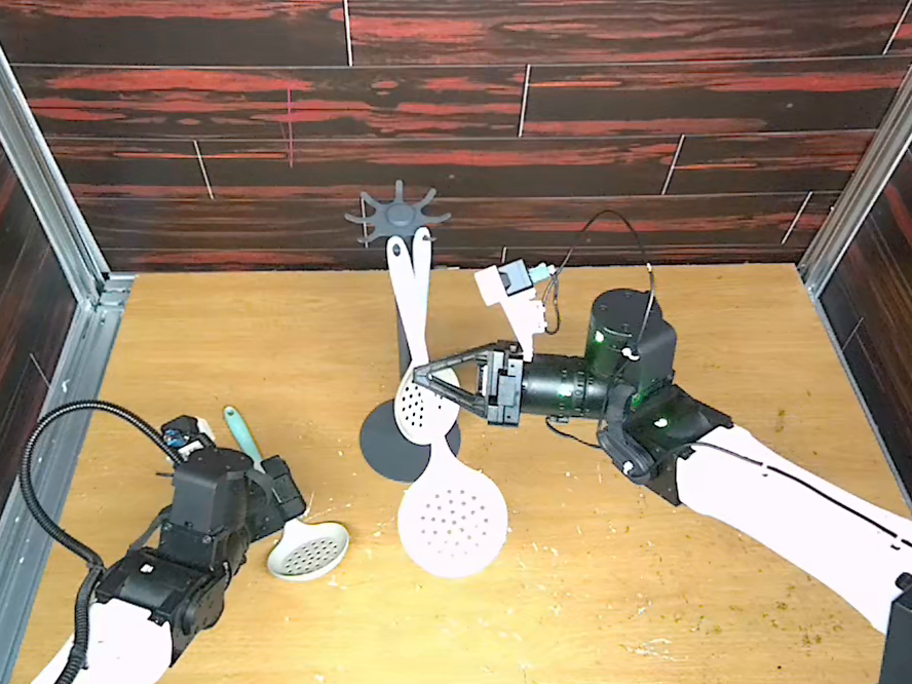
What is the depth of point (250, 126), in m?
1.02
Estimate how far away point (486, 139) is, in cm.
103.5
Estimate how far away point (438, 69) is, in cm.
95.3
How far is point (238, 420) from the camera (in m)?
1.05
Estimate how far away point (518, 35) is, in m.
0.92
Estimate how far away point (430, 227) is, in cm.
71.9
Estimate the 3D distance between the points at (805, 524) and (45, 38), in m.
0.97
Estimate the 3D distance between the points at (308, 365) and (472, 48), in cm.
49.7
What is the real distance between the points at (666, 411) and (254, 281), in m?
0.77
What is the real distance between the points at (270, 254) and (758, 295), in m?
0.80
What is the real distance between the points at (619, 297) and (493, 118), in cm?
47.6
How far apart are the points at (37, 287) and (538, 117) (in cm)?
75.6
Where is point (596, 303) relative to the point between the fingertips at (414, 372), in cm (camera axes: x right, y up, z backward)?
15.1, 5.9, 8.8
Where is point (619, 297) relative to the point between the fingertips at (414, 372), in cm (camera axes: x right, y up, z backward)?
17.2, 6.5, 8.4
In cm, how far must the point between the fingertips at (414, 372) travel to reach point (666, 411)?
22.8
